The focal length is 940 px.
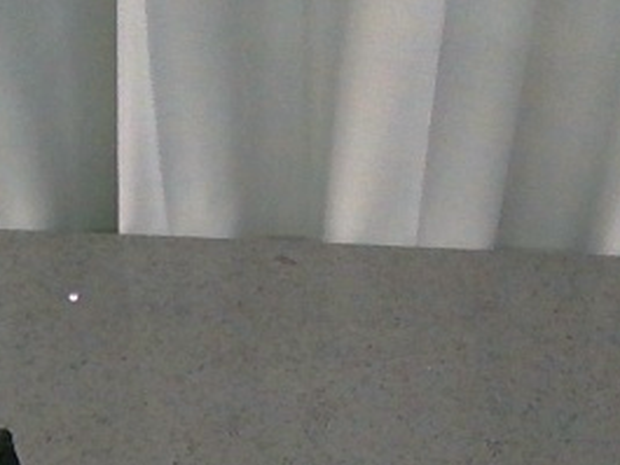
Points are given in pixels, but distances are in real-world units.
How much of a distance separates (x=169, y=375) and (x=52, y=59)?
0.785ft

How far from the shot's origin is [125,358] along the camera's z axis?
0.55 meters

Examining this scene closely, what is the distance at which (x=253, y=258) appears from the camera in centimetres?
65.5

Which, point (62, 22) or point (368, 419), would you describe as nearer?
point (368, 419)

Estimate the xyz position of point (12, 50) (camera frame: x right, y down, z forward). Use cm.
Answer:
(-19.2, -11.7, 60.8)

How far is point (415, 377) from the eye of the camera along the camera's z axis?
0.54 m

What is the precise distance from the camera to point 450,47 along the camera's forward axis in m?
0.59

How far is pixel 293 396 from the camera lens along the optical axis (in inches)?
20.51

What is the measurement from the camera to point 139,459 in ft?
1.55

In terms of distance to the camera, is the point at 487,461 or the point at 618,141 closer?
the point at 487,461

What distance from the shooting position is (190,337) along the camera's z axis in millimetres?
569

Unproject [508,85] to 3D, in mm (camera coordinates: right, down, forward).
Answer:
(127, -94, 601)

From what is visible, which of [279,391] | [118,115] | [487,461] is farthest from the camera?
[118,115]

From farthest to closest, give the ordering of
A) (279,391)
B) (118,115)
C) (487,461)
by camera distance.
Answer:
(118,115), (279,391), (487,461)

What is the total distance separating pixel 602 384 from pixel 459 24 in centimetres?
23.4

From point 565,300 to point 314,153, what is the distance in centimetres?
19.8

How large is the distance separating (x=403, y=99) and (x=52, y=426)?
29.4 cm

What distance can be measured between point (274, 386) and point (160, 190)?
191 millimetres

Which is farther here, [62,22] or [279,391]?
[62,22]

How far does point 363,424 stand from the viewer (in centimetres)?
50.2

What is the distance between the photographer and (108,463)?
47.0 cm

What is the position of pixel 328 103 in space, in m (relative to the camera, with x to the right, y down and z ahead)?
(0.013, -0.086, 0.634)

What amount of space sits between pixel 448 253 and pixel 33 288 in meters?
0.28
